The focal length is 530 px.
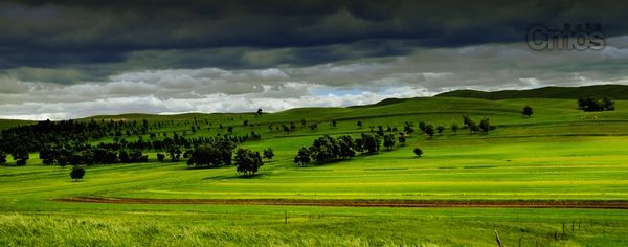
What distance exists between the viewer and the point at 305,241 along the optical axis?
61.2ft

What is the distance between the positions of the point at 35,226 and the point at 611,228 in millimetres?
42330

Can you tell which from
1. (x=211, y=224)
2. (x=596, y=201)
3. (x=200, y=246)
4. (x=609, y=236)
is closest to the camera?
(x=200, y=246)

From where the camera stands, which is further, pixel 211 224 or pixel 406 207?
pixel 406 207

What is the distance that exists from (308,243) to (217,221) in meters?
36.2

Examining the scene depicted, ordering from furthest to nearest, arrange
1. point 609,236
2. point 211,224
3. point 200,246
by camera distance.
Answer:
1. point 211,224
2. point 609,236
3. point 200,246

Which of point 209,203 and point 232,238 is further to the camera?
point 209,203

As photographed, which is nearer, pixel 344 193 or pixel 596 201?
pixel 596 201

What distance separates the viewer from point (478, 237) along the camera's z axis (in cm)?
4069

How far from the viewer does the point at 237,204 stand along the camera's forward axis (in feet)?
232

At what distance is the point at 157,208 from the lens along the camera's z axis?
6881cm

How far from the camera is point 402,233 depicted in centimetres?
4162

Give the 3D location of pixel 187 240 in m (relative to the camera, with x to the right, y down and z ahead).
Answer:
(-4.44, 4.11, 18.62)

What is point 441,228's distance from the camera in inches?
1732

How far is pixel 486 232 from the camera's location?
138 feet

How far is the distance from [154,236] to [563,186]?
66.5 meters

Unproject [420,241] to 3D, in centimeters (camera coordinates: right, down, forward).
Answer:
(783, 868, 3897)

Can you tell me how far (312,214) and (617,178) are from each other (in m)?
49.6

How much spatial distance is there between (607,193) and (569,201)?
8237 millimetres

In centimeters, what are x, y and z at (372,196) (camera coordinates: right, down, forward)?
(809, 1014, 7369)

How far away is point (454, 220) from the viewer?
4850 cm

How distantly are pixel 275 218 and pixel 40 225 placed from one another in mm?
35074

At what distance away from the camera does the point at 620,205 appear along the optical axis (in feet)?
180
